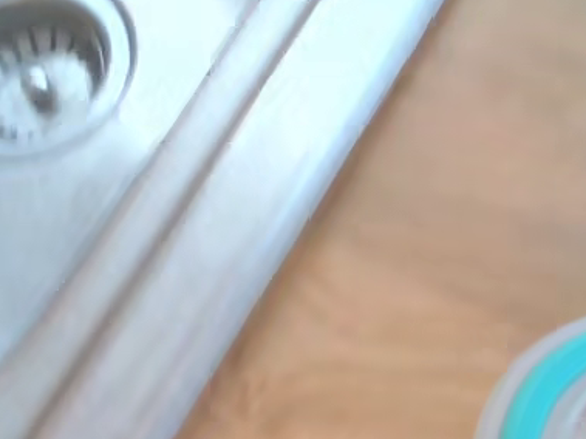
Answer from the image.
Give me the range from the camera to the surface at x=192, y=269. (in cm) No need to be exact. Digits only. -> 22
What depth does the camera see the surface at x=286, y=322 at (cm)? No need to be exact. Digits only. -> 22
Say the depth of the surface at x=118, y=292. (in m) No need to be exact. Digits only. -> 0.22
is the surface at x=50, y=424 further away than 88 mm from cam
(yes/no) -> yes
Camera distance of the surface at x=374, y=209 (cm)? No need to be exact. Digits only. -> 22
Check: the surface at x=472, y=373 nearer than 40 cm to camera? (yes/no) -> yes
